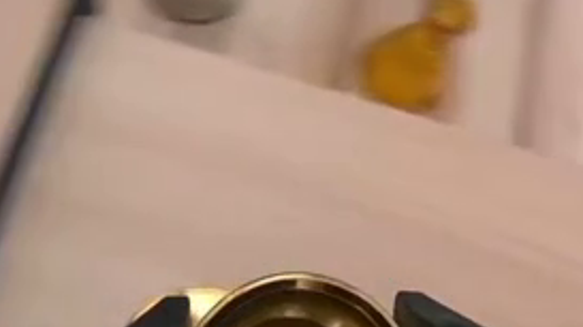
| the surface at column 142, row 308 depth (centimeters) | 31 |
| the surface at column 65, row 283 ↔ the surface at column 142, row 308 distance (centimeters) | 4 |
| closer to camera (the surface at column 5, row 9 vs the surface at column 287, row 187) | surface at column 287, row 187 |
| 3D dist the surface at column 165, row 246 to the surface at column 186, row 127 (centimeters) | 6 |
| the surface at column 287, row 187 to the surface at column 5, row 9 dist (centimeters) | 30 |
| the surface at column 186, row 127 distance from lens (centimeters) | 34 |
